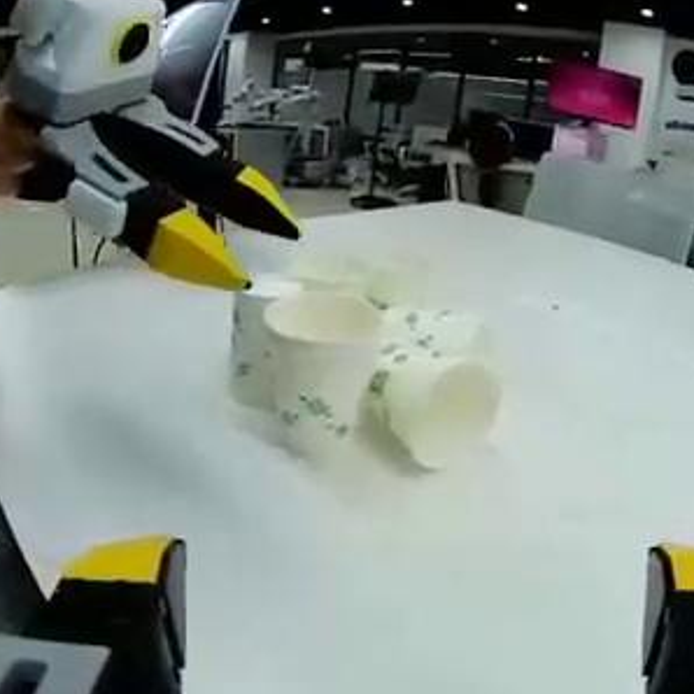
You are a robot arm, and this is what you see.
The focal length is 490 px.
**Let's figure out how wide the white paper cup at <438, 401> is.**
About 8.1 cm

